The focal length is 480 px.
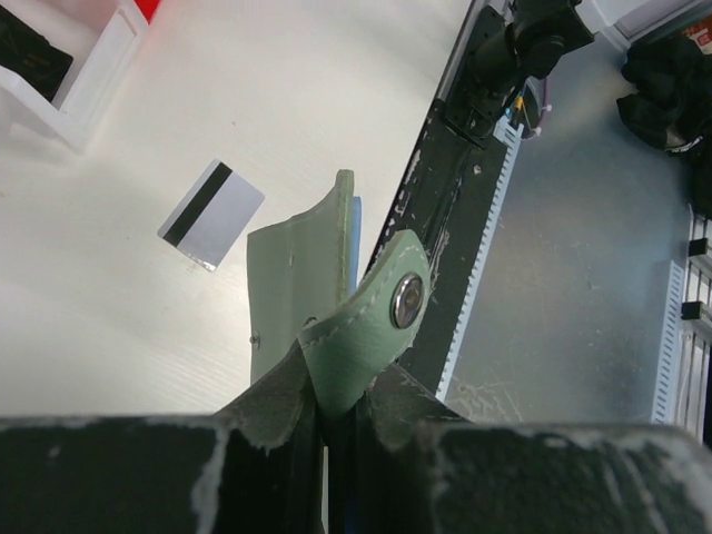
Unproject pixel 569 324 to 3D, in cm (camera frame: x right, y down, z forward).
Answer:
(26.3, 7.1, 59.7)

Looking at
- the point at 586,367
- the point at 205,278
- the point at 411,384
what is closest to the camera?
the point at 411,384

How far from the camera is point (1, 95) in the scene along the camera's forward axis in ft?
0.95

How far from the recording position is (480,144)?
56.7cm

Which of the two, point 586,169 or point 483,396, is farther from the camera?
point 586,169

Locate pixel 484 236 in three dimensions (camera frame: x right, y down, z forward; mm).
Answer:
(146, -35, 551)

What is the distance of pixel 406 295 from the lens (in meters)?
0.09

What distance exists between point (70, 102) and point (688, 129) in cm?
83.5

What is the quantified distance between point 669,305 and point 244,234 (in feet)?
2.11

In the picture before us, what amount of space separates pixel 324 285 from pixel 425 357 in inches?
14.93

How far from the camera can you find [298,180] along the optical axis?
44.6 centimetres

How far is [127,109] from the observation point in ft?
1.25

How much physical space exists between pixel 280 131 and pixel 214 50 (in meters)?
0.09

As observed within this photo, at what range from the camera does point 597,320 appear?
0.63 metres

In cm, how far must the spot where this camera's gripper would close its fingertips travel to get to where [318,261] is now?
3.5

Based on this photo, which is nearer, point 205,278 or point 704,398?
point 205,278

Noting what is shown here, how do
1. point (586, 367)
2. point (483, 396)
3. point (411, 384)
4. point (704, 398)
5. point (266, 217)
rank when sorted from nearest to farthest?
point (411, 384), point (266, 217), point (483, 396), point (586, 367), point (704, 398)

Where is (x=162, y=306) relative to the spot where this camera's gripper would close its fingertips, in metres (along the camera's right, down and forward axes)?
(-0.144, 0.012, 0.218)

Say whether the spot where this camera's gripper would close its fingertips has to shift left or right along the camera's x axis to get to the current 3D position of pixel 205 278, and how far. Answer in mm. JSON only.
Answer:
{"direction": "left", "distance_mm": 117}

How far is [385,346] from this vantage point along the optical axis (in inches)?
3.35

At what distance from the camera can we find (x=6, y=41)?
34.0cm

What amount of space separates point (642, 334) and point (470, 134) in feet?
1.25

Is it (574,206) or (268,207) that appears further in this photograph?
(574,206)

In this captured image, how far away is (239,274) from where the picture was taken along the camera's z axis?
402mm

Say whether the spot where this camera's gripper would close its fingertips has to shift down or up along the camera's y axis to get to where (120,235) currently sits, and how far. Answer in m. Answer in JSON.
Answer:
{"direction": "up", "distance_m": 0.043}

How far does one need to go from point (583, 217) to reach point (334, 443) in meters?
0.65

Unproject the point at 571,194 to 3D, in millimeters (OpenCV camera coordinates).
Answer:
(288, -98, 649)
